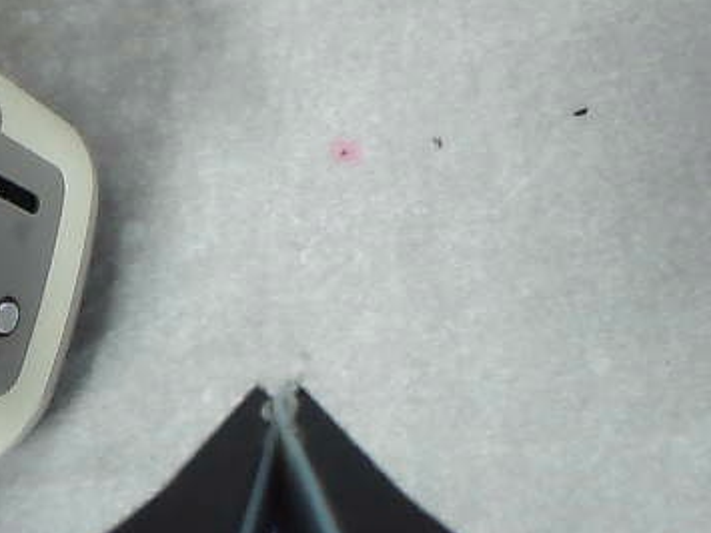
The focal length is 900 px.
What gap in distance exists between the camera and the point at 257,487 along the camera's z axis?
0.100 meters

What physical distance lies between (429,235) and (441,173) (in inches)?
0.97

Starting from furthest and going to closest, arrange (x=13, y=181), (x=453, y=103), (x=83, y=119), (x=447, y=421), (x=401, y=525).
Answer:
1. (x=83, y=119)
2. (x=453, y=103)
3. (x=447, y=421)
4. (x=13, y=181)
5. (x=401, y=525)

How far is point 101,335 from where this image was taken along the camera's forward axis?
0.356 meters

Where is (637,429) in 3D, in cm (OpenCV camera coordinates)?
(9.2, 5.3, 30.7)

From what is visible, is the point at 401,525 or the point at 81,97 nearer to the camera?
the point at 401,525

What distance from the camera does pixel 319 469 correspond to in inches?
4.07

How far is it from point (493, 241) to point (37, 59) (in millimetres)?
218

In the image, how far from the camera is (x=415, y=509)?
0.318 ft

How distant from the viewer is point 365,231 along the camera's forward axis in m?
0.343

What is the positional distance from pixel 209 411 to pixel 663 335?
0.163 metres

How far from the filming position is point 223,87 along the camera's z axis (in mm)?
370

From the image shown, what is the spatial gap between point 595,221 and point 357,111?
100 millimetres

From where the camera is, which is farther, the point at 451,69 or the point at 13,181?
the point at 451,69

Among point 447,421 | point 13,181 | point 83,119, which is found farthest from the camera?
point 83,119

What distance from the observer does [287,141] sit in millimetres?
358

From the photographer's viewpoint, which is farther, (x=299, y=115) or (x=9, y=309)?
(x=299, y=115)

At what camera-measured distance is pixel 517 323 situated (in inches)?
12.71

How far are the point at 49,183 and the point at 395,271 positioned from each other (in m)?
0.130

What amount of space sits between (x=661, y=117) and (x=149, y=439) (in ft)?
0.731

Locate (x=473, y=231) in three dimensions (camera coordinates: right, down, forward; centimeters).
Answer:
(4.3, -1.3, 33.4)

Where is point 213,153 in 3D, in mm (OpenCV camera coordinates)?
(-58, -46, 363)

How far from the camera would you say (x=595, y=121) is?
0.334m
